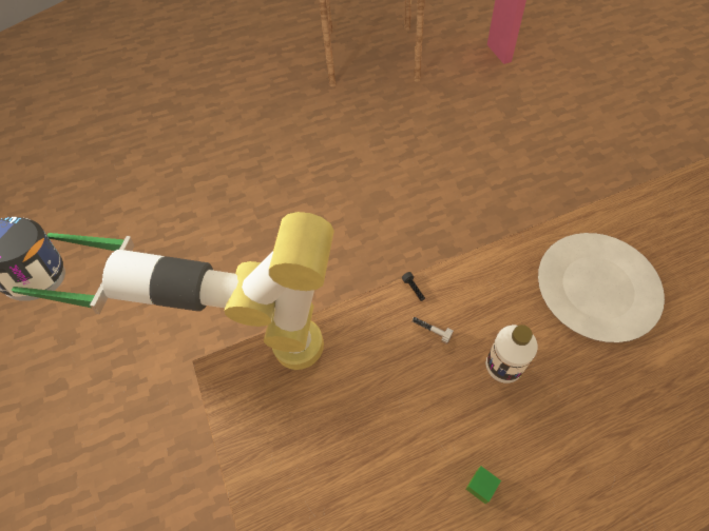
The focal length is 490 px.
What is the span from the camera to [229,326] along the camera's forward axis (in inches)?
65.19

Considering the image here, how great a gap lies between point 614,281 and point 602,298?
49 millimetres

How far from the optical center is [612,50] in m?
2.265

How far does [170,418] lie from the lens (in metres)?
1.515

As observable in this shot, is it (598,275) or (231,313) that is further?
(598,275)

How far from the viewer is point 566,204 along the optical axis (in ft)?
5.969

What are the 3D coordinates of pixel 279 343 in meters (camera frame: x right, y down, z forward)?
(-0.120, 0.127, 0.809)

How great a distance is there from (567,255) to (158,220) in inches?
58.38

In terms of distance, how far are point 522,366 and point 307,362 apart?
36.6cm

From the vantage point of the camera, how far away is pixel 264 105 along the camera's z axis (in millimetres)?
2183

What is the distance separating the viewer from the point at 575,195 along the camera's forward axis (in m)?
1.839

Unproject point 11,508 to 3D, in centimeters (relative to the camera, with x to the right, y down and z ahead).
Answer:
(-91.9, 65.5, 142.3)

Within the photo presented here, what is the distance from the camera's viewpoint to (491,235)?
1770 mm

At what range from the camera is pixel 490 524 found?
743 millimetres

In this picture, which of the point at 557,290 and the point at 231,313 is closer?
the point at 231,313

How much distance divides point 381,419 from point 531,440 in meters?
0.253

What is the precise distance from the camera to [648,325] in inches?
34.32

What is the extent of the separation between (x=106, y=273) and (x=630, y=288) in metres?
0.905

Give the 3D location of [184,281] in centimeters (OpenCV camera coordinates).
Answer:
(-23.6, 2.3, 71.5)

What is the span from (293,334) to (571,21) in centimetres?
239.8
